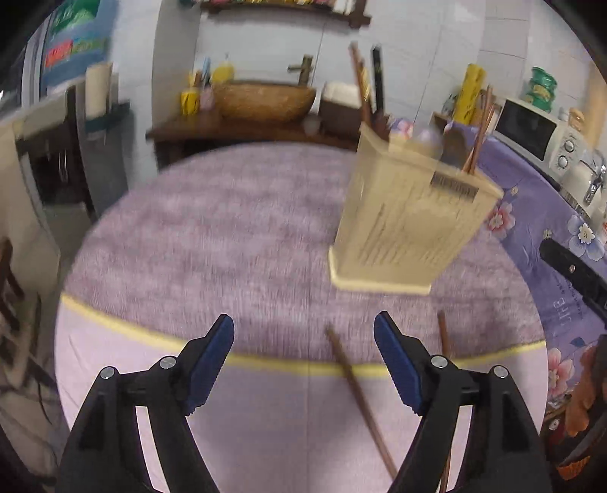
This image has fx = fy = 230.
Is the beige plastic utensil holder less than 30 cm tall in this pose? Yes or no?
yes
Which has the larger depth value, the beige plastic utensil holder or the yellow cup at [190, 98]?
the yellow cup
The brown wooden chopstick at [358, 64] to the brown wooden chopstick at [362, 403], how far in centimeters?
28.5 cm
